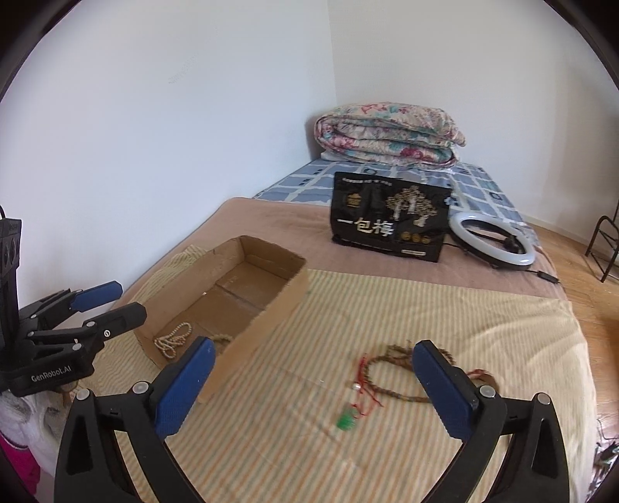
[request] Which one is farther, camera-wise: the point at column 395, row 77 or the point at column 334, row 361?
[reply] point at column 395, row 77
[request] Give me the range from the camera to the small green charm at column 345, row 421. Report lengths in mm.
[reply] 228
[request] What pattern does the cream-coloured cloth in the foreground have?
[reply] Thin stripes
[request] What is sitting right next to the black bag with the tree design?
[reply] A white ring-shaped object, which looks like a ring light, is next to the bag.
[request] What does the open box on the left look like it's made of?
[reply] It looks like it's made of brown cardboard.
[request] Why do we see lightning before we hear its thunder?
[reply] Light travels much faster than sound, so the flash reaches us first.
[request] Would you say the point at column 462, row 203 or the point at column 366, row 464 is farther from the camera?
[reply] point at column 462, row 203
